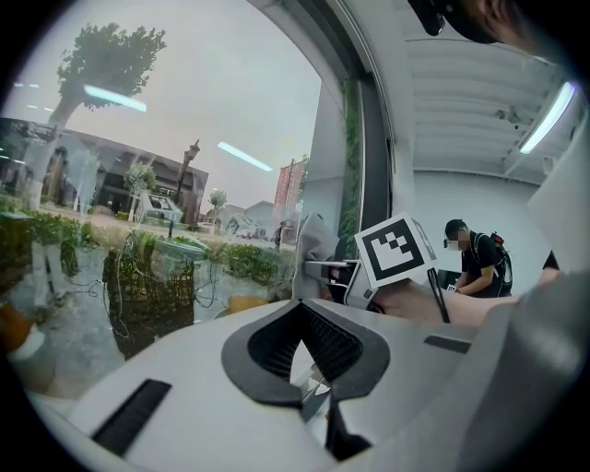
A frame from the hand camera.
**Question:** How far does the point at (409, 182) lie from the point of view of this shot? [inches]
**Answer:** approximately 49.5 inches

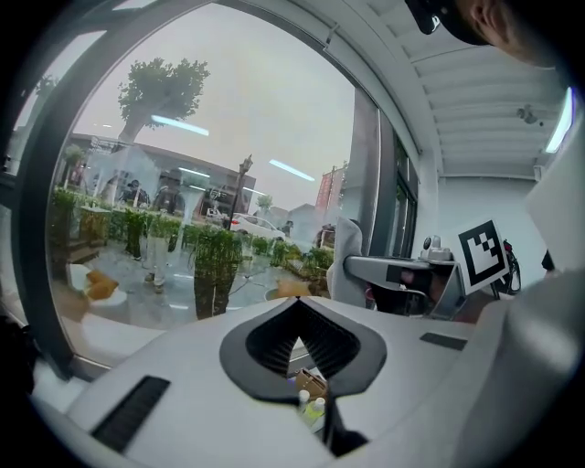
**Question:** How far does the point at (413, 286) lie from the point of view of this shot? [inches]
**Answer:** approximately 4.7 inches

